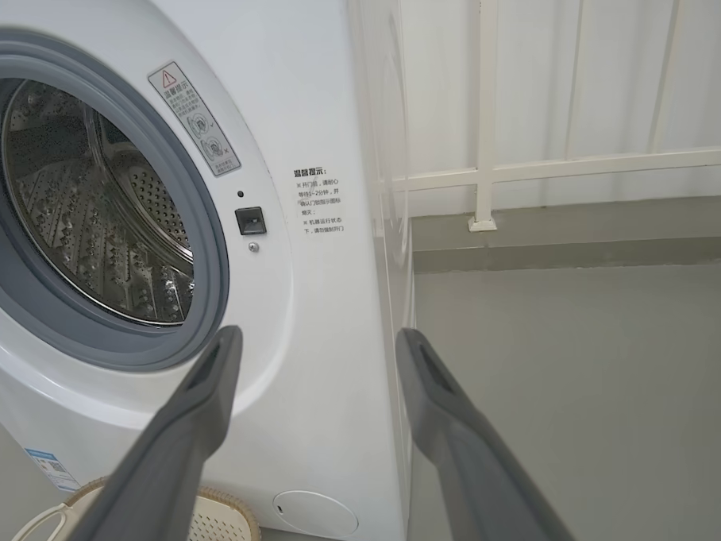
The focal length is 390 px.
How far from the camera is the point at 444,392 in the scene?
0.09 metres

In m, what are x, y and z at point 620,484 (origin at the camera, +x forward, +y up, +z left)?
(0.552, -0.285, -0.343)

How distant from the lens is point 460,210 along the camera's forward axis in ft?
3.80

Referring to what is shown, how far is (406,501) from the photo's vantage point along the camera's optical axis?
46.1 cm

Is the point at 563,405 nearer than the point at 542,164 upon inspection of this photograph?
Yes

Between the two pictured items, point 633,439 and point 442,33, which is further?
point 442,33

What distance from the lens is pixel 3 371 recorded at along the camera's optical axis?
1.396 feet

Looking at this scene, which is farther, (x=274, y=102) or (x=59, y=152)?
(x=59, y=152)

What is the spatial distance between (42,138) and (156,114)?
36.2 centimetres

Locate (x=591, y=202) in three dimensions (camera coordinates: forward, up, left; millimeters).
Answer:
(1185, 191, -641)

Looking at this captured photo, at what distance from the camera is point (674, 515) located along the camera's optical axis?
51.0cm

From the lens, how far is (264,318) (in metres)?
0.34

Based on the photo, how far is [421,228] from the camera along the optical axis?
46.04 inches

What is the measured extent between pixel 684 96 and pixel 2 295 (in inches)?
52.36

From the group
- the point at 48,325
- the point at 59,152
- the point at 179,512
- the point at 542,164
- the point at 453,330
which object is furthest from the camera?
the point at 542,164

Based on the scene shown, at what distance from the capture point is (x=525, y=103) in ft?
3.28

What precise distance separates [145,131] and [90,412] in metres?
0.38

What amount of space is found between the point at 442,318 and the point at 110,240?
2.303 ft

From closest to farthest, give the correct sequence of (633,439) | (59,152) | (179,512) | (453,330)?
(179,512), (59,152), (633,439), (453,330)

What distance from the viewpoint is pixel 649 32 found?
2.947 feet

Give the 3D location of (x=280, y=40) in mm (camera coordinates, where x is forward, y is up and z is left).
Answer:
(218, 130, 45)

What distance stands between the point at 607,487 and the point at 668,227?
73.1 cm

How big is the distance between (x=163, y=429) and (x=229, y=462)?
1.424 feet
